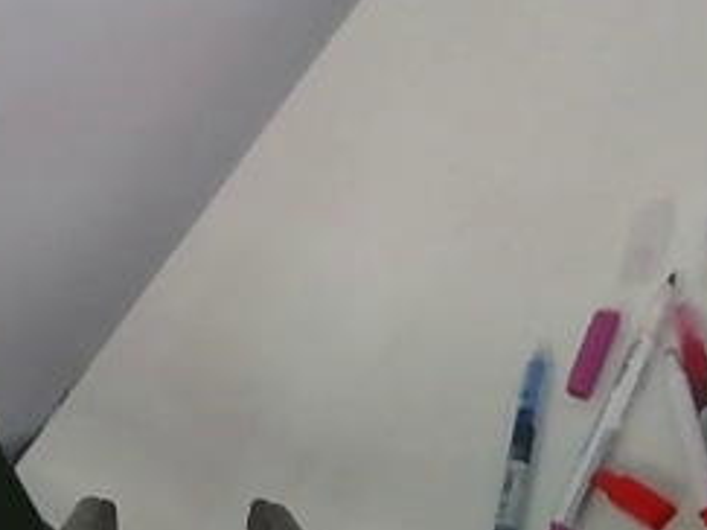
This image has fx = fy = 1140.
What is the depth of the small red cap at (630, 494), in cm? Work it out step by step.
True size ≈ 3.3 cm
Edges: (600, 473), (667, 519)
Size in pixels = √((667 − 600)² + (519 − 473)²) = 81 px
Depth = focal length × true size ÷ size in pixels = 1140 × 3.3 ÷ 81 = 46.4 cm
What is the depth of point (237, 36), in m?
0.829
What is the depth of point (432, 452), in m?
0.522
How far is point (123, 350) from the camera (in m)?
0.707
